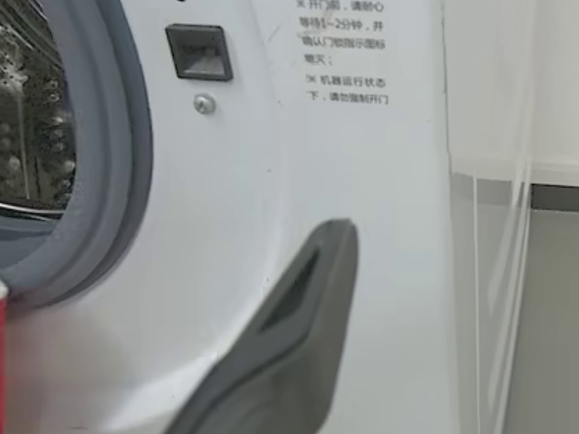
farther from viewpoint the spot at (x=290, y=324) vs the spot at (x=394, y=290) = spot at (x=394, y=290)
direct distance the spot at (x=448, y=201)–the spot at (x=290, y=324) (mm) = 181
the spot at (x=287, y=121) range from camera (mm) = 262
Euclidean distance the spot at (x=14, y=379) to the spot at (x=121, y=251) (mm) = 156
line length the spot at (x=394, y=290) to the spot at (x=308, y=285) (mm) = 201
camera depth of the spot at (x=448, y=201) (mm) = 261
the spot at (x=308, y=285)/the spot at (x=121, y=251) closer to camera = spot at (x=308, y=285)
